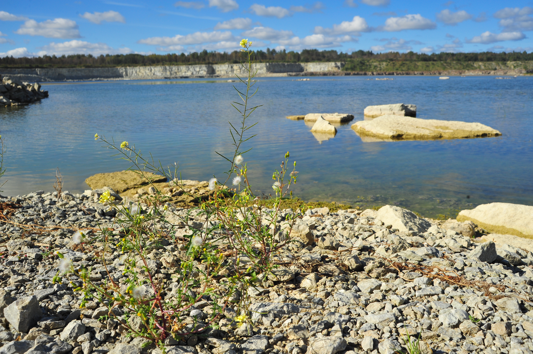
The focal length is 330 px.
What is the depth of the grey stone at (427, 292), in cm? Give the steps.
Edges: (415, 293), (442, 289)
True span ~ 25.7 cm
Apparent span = sqrt((442 - 415)**2 + (293 - 289)**2) = 27 px
Distance from the camera = focal length * true span / apparent span = 330 * 25.7 / 27 = 314.1 cm
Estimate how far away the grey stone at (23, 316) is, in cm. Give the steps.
Edges: (8, 322), (38, 301)
True span ~ 28.2 cm
Apparent span = sqrt((38 - 8)**2 + (322 - 301)**2) = 37 px
Distance from the camera = focal length * true span / apparent span = 330 * 28.2 / 37 = 251.5 cm
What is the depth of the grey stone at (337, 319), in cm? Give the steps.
Edges: (324, 316), (348, 321)
True span ~ 20.6 cm
Apparent span = sqrt((348 - 324)**2 + (321 - 316)**2) = 25 px
Distance from the camera = focal length * true span / apparent span = 330 * 20.6 / 25 = 271.9 cm
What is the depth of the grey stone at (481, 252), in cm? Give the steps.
Edges: (467, 255), (497, 255)
True span ~ 37.4 cm
Apparent span = 497 - 467 = 30 px
Distance from the camera = focal length * true span / apparent span = 330 * 37.4 / 30 = 411.4 cm
